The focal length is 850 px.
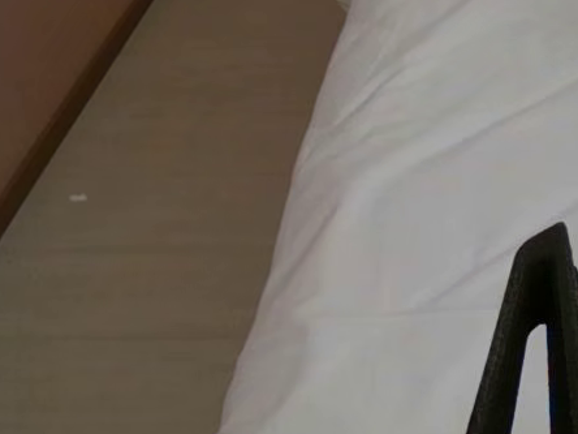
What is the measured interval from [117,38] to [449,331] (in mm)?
1771

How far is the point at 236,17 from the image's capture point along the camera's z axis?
7.036 feet

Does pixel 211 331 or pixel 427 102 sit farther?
pixel 211 331

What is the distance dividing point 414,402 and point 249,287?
0.98 m

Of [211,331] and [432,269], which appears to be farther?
[211,331]

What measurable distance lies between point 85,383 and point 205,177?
0.48m

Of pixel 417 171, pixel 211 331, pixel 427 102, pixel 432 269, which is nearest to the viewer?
pixel 432 269

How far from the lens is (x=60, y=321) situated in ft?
4.64

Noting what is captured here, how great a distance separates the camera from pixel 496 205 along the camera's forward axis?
0.52m

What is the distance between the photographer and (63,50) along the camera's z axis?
189.3cm

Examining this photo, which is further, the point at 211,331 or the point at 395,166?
the point at 211,331

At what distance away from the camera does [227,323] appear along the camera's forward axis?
133.3 cm

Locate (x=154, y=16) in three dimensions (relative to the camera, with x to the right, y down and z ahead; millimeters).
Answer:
(-300, -474, 2202)

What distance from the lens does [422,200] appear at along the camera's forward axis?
539mm

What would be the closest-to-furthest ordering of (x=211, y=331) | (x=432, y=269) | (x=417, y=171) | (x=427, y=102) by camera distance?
(x=432, y=269), (x=417, y=171), (x=427, y=102), (x=211, y=331)

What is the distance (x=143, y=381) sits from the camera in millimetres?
1277

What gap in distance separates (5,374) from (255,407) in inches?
38.52

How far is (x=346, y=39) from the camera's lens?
787 millimetres

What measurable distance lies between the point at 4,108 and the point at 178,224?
15.31 inches

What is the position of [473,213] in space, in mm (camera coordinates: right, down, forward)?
(114, -3, 519)

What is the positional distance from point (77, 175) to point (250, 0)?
72.1cm

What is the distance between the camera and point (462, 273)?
47.9cm

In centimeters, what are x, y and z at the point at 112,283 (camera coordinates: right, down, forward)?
(-26.9, 10.9, 145.7)
